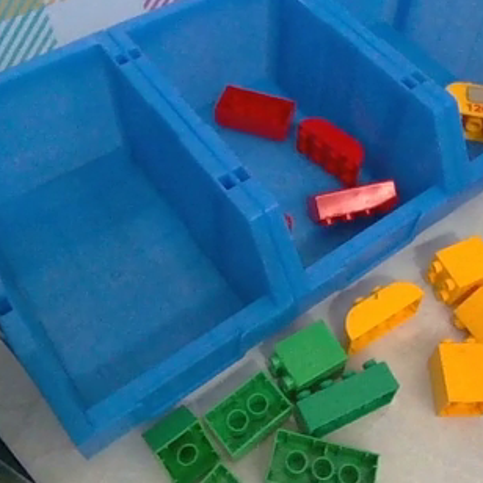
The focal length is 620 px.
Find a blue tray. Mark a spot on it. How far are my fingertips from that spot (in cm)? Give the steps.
Where the fingertips would meet: at (286, 426), depth ~ 9.3 cm
Blue tray: at (135, 254), depth ~ 46.8 cm
Forward = object depth - fingertip depth = 46.8 - 9.3 = 37.5 cm
Right of the fingertips ~ -11.1 cm
Down from the fingertips ~ 1.2 cm
Total distance = sqrt(forward**2 + right**2 + down**2) = sqrt(37.5**2 + (-11.1)**2 + 1.2**2) = 39.1 cm
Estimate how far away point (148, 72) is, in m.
0.429
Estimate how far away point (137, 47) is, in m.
0.444
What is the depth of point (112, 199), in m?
0.496
